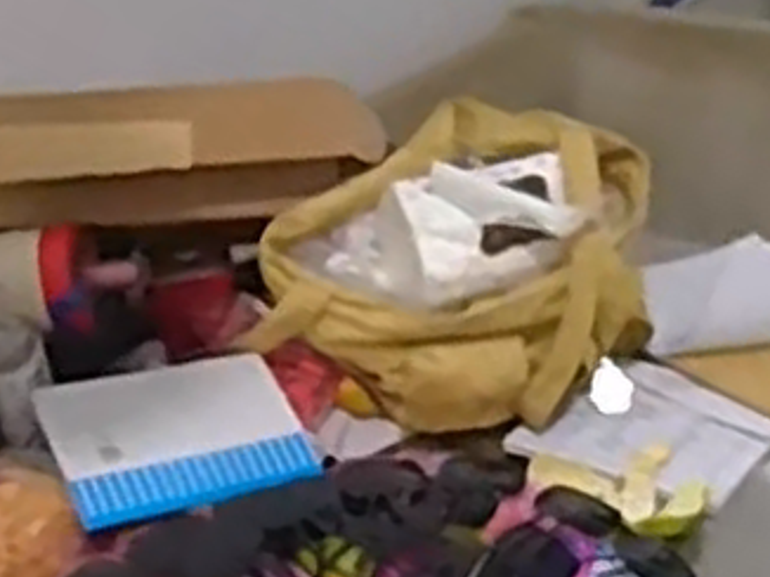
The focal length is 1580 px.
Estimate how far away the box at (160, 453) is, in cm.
107.2
